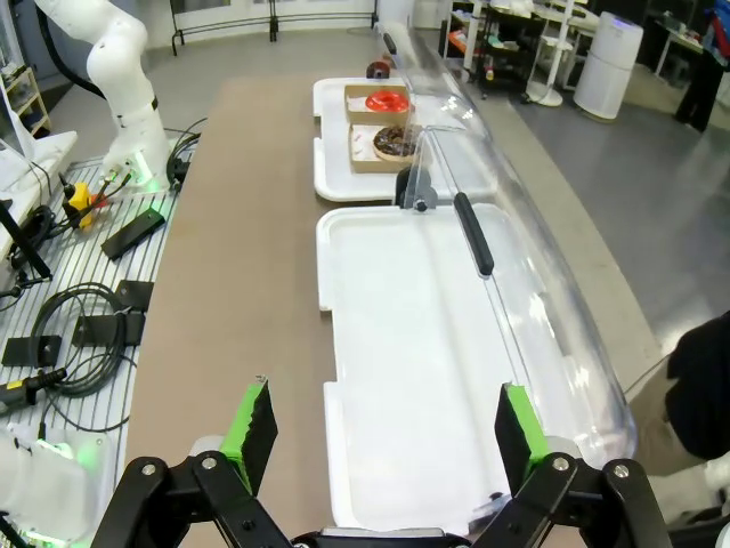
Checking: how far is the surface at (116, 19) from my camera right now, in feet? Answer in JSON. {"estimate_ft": 2.1}
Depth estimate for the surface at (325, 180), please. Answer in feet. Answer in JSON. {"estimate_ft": 2.2}
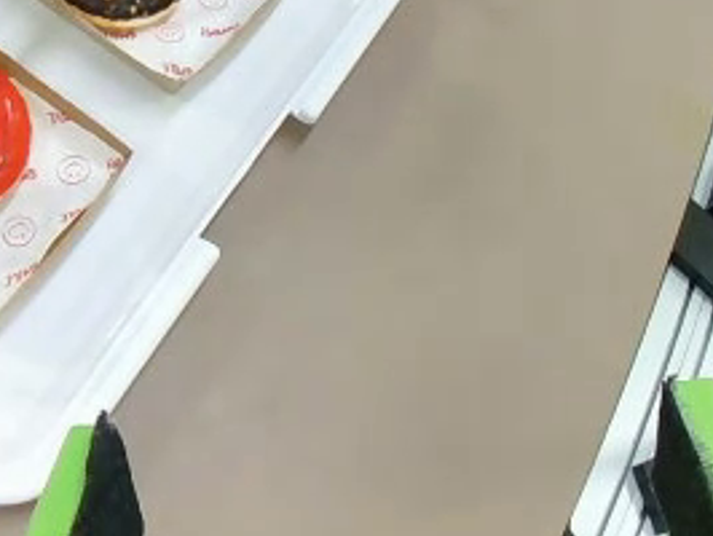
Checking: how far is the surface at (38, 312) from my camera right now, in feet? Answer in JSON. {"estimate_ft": 1.5}
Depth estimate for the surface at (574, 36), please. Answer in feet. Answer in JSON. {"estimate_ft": 2.2}
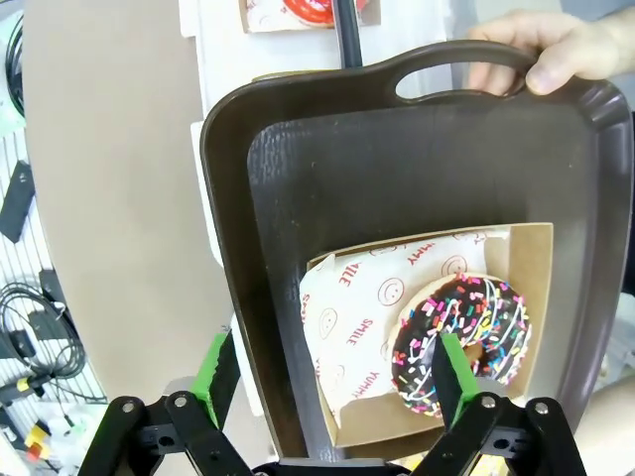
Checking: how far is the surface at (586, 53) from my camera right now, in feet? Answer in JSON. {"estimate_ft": 0.5}
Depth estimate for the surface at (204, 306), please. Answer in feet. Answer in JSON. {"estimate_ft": 1.4}
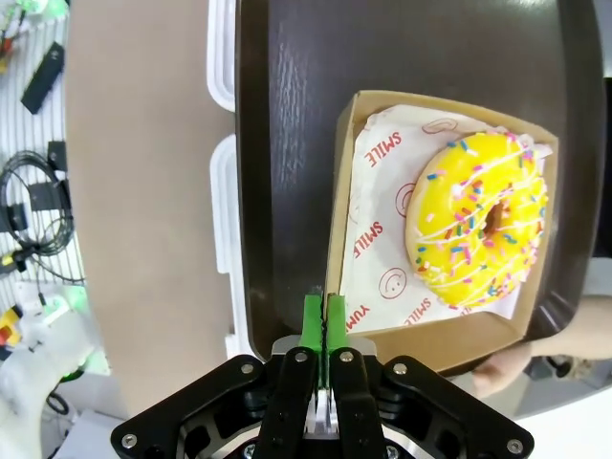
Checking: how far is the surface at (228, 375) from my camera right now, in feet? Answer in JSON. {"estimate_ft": 0.3}
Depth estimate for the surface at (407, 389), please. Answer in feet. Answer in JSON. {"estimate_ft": 0.3}
